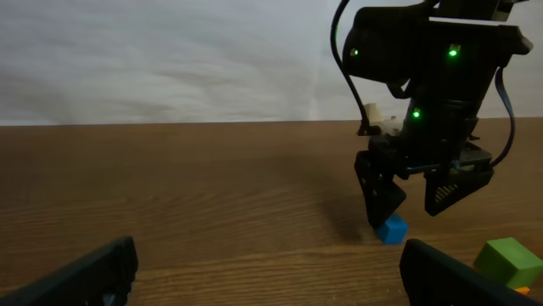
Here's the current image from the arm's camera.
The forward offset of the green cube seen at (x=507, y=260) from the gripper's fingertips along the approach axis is 10.1 cm.
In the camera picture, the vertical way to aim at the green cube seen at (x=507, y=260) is down.
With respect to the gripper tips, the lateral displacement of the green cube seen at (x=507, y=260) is 19.0 cm right.
